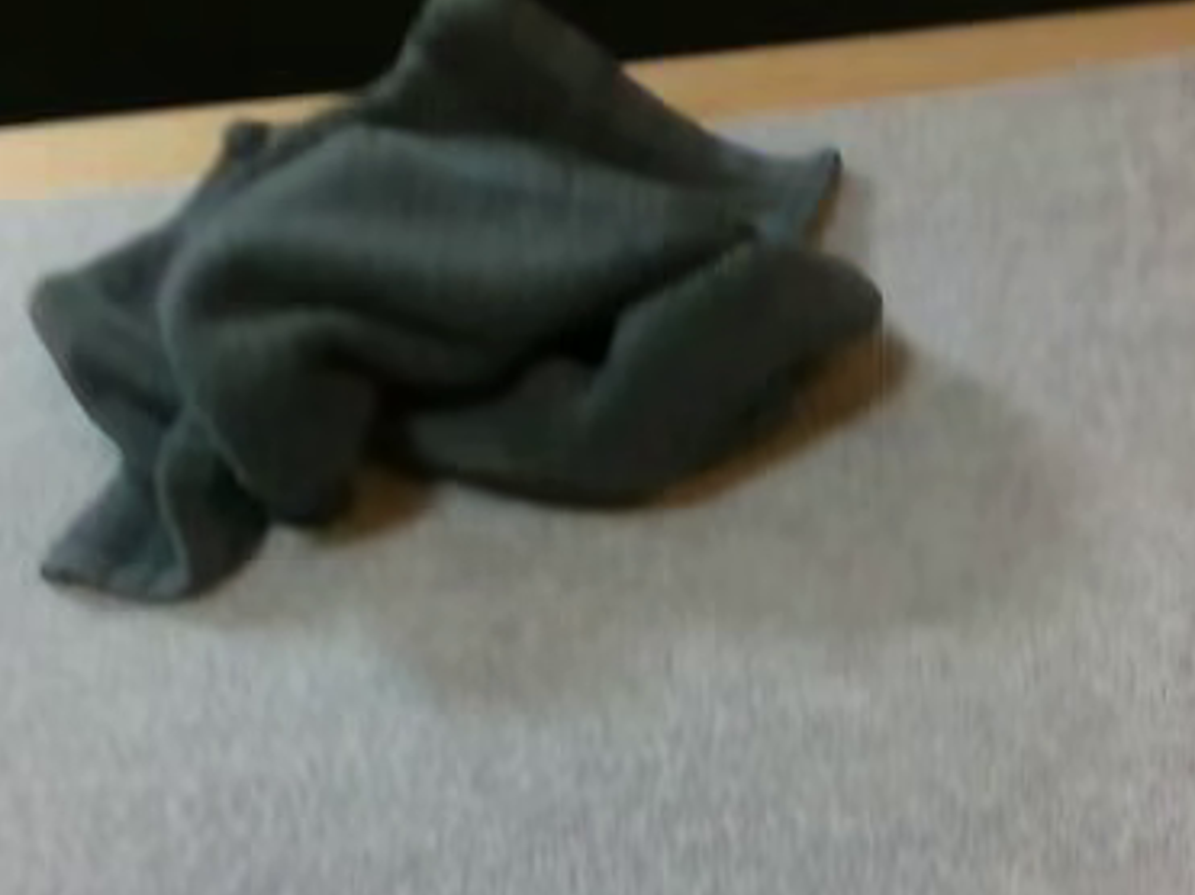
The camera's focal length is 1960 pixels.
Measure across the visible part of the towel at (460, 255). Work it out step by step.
Real span ≈ 25.3 cm
Endpoints: (47, 343), (835, 176)
Apparent span = √((835 − 47)² + (343 − 176)²) = 806 px
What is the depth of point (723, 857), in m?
0.452
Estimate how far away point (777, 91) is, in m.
0.708
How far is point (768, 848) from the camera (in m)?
0.453
